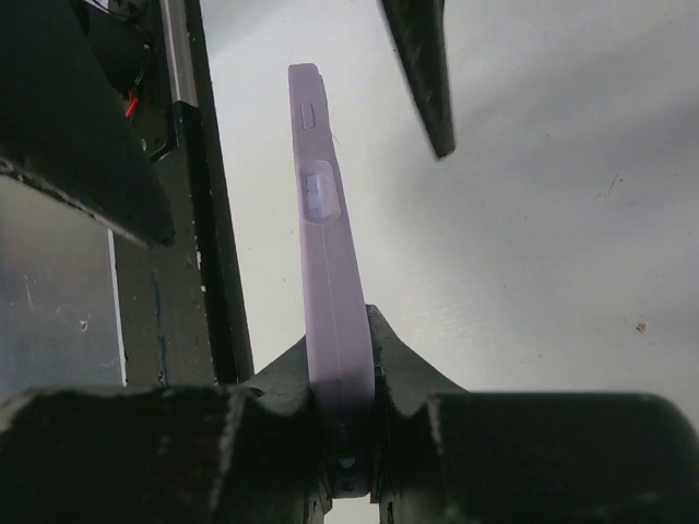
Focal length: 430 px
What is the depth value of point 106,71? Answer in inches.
14.9
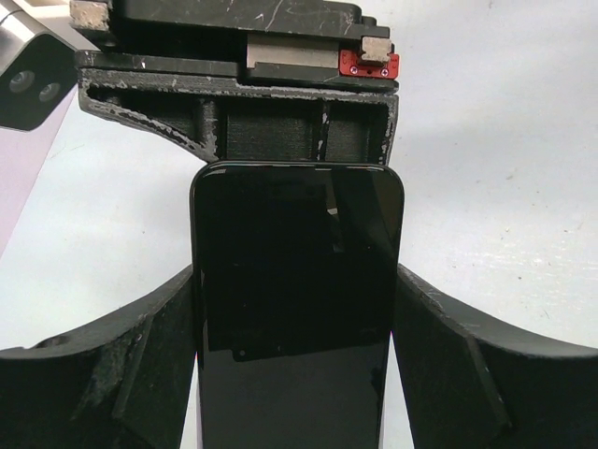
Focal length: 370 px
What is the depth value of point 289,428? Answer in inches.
5.3
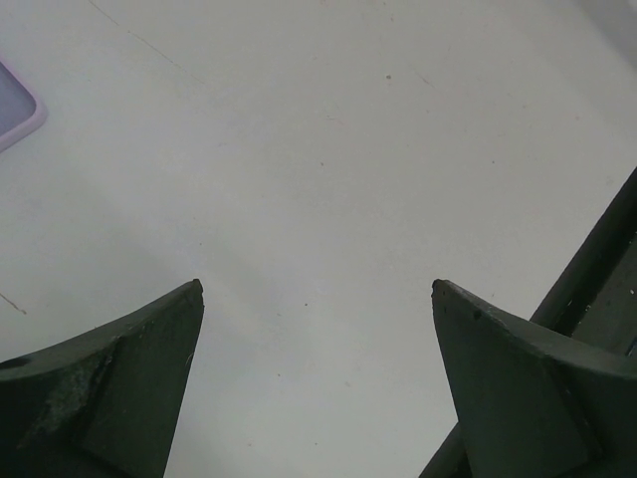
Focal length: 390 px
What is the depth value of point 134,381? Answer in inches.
3.7
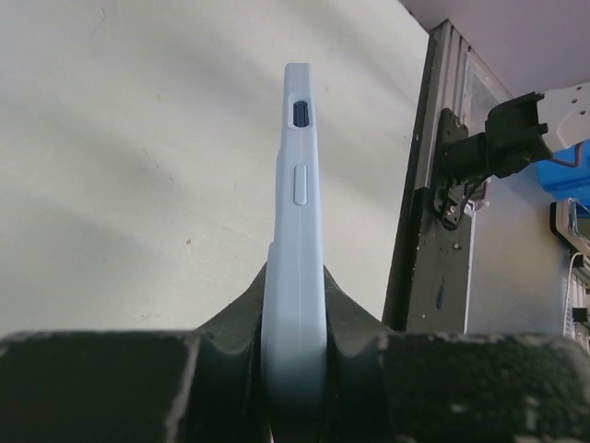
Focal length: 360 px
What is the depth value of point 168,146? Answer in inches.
12.6
